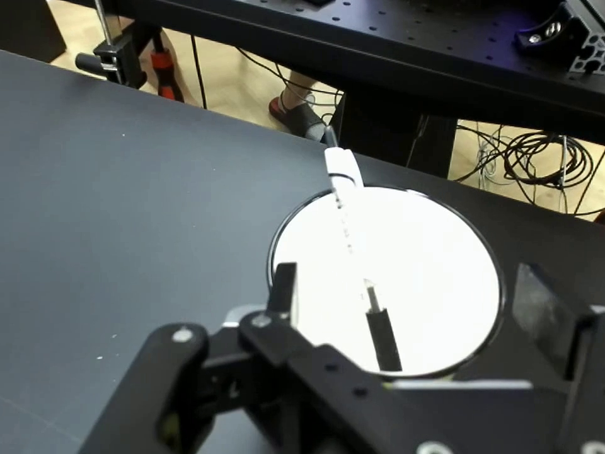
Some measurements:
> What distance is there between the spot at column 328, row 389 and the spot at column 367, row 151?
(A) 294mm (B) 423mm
B
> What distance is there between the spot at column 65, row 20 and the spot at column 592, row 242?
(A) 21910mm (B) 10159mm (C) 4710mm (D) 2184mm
D
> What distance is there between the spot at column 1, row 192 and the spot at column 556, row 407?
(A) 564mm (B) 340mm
B
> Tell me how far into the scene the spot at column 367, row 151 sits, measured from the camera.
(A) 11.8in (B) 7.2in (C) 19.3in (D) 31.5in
C
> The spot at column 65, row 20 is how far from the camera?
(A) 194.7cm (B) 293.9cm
A
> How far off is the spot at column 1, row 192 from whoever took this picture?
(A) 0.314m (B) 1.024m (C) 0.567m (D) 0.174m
A
